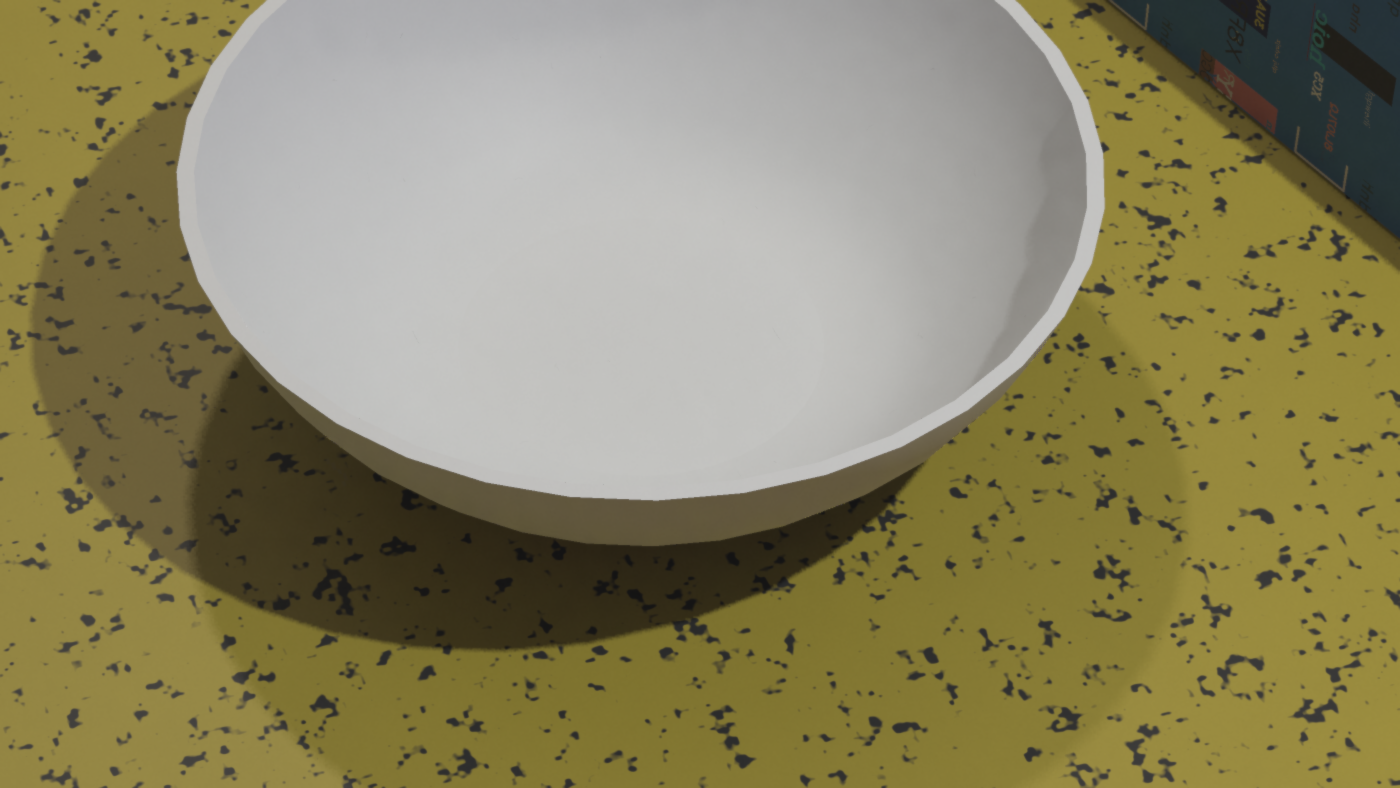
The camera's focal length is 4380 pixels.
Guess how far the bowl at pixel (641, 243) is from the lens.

approx. 81.5 centimetres

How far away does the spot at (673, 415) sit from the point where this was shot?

approx. 78.4 centimetres

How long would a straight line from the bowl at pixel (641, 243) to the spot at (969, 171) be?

approx. 6.3 centimetres

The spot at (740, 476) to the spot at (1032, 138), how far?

approx. 8.2 centimetres

